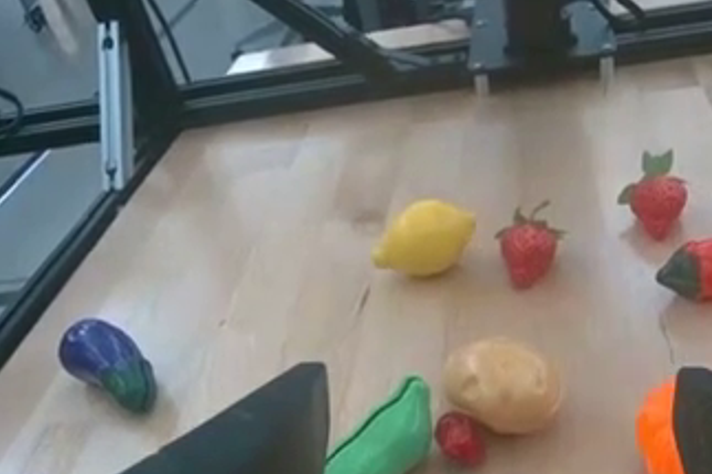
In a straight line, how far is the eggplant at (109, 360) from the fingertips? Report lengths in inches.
13.1 inches
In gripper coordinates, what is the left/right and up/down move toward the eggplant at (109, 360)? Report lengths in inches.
7.4 inches left, 4.5 inches down
